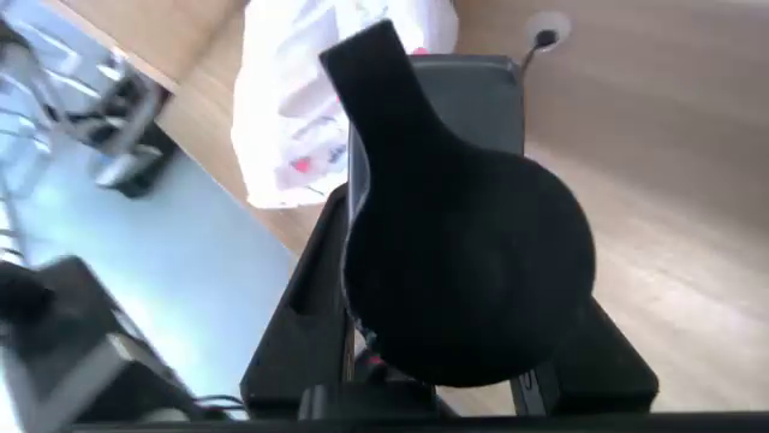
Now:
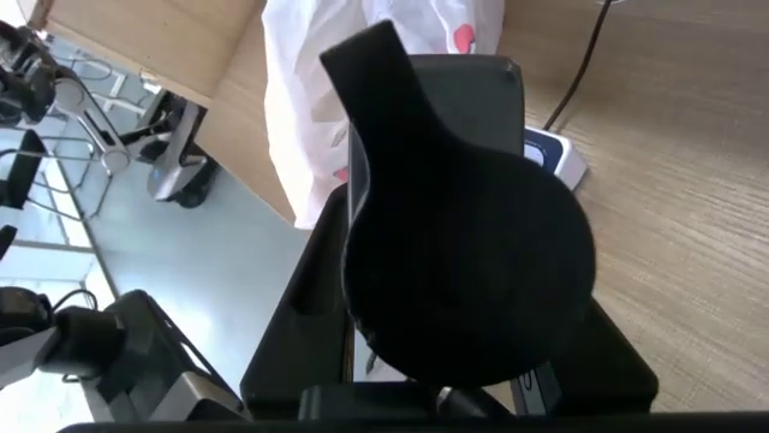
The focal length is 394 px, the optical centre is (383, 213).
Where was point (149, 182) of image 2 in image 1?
[91, 166]
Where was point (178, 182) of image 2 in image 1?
[125, 169]
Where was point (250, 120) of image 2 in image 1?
[217, 108]
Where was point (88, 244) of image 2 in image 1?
[8, 227]
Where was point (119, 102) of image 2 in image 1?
[69, 81]
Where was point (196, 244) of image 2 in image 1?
[136, 236]
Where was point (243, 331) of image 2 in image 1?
[177, 329]
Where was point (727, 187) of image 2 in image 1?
[609, 197]
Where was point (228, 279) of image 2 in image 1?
[168, 275]
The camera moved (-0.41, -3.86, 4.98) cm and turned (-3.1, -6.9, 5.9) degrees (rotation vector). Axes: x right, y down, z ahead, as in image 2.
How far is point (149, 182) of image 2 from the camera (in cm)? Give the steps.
Same point in image 1: (91, 166)
Lens distortion: small
With the camera's turn undone = (91, 166) rotated by (3.1, 6.9, -5.9) degrees = (153, 175)
Shift in y = 175 - 182 = -7 px, too small to triangulate
Depth by eye ≈ 182.4 cm
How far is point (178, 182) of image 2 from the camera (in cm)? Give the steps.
Same point in image 1: (125, 169)
Lens distortion: small
With the camera's turn undone = (125, 169) rotated by (3.1, 6.9, -5.9) degrees = (183, 174)
Shift in y = 174 - 182 = -8 px, too small to triangulate
Depth by eye ≈ 174.7 cm
